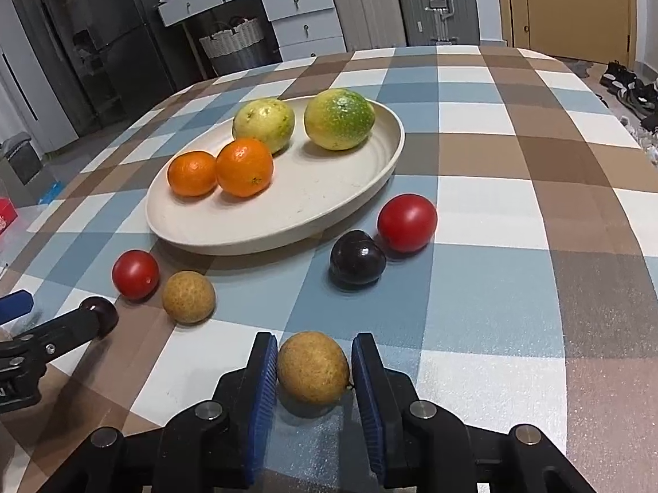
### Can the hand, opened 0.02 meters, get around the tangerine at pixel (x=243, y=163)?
no

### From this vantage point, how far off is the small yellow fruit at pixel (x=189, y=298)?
17.0 centimeters

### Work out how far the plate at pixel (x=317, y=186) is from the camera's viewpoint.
23.9 centimeters

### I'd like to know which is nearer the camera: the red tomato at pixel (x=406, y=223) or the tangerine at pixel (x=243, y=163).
the red tomato

